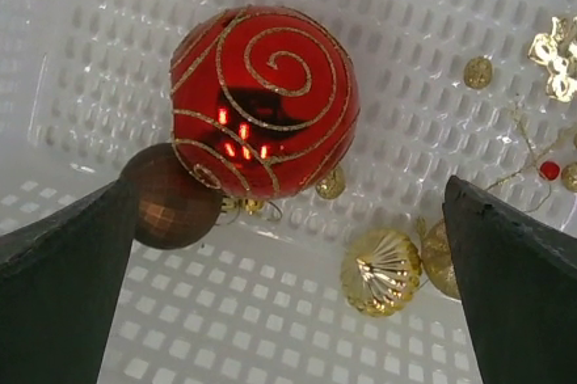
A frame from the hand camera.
### From the camera's angle, does the red bauble at x=265, y=97 head right if it's pushed at the gold glitter bauble at x=380, y=264?
A: no
B: yes
B

### Would a block dropped immediately to the image-left of the gold glitter bauble at x=380, y=264 crowd the space between the gold glitter bauble at x=380, y=264 and the red bauble at x=265, y=97?
A: no
B: yes
B

